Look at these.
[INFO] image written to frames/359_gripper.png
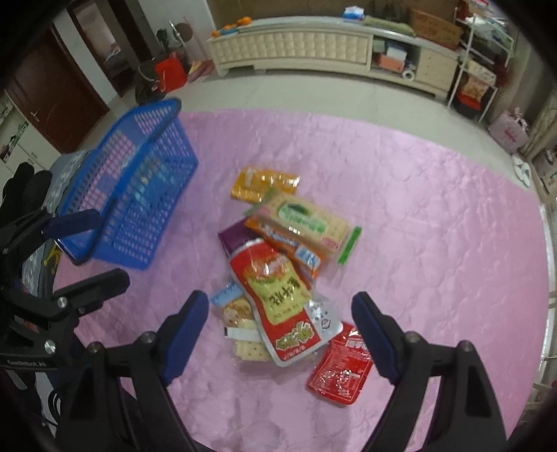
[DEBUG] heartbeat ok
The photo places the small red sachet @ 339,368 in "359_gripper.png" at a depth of 18.0 cm.
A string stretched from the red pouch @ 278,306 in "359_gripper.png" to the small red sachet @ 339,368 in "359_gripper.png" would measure 9.2 cm.
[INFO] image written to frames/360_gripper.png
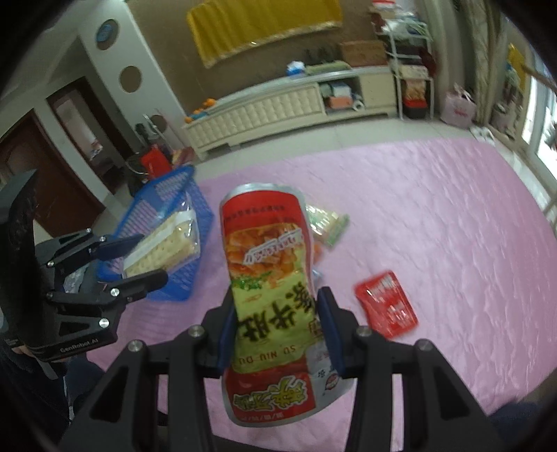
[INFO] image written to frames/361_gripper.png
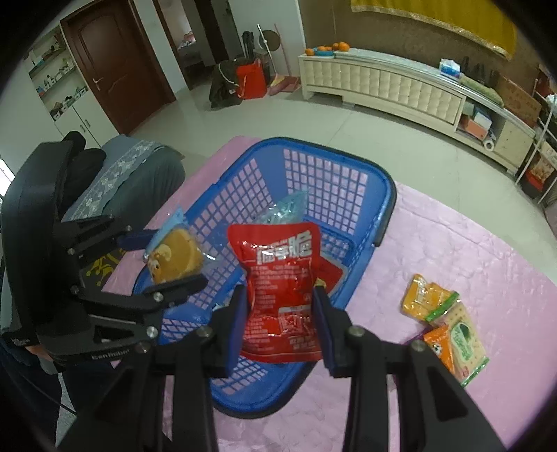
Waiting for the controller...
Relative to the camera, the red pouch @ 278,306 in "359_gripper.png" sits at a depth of 19.2 cm.
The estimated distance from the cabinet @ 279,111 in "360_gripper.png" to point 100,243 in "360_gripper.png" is 142.2 cm.
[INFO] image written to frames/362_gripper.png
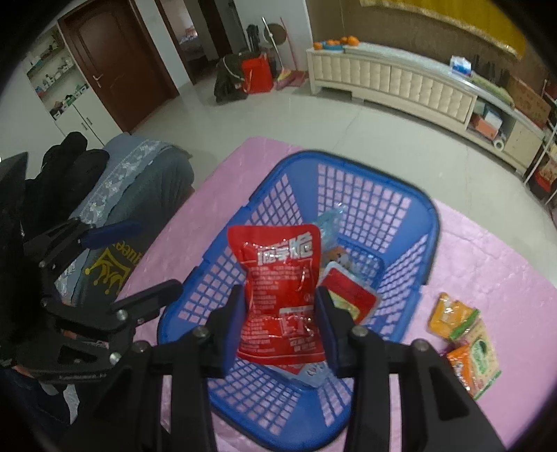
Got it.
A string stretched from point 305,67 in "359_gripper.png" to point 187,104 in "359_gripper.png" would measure 78.4 cm.
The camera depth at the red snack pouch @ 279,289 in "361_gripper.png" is 12.5 cm.
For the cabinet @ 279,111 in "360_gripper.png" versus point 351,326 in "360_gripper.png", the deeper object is the cabinet @ 279,111 in "360_gripper.png".
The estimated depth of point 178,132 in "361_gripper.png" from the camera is 137.4 cm.
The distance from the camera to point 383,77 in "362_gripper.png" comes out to 85.3 cm.
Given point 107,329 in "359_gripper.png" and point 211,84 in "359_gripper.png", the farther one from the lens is point 211,84 in "359_gripper.png".
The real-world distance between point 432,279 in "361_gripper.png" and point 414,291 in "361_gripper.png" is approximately 3.7 cm.
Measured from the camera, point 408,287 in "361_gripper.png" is 22.3 cm away.
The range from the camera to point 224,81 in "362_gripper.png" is 120.8 cm.
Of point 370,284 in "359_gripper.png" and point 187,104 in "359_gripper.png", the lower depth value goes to point 370,284 in "359_gripper.png".
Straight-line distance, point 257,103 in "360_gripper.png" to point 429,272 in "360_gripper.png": 140.8 cm.
